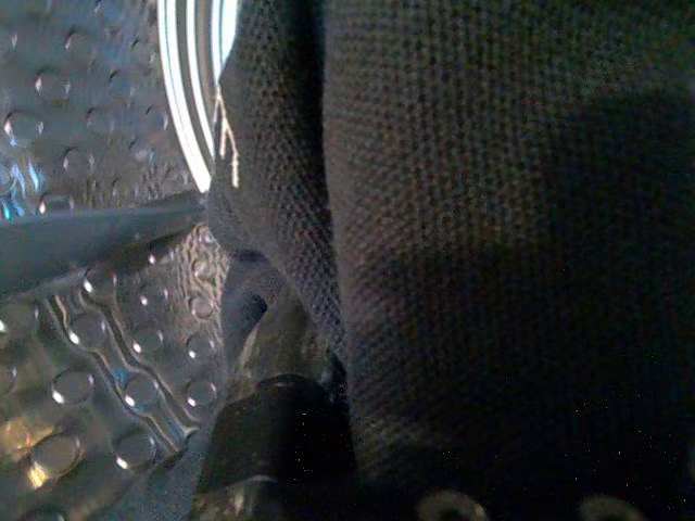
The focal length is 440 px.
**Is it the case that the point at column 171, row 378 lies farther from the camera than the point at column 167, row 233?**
no

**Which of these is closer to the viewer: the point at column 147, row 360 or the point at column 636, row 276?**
the point at column 636, row 276

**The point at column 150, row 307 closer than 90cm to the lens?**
yes

